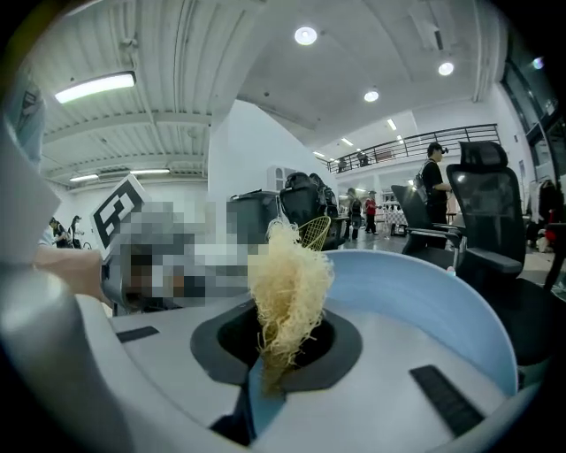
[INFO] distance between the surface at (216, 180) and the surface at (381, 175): 5.44 meters
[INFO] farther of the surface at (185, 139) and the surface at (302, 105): the surface at (302, 105)
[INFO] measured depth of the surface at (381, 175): 4.17 meters
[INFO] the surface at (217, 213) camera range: 1.55 meters
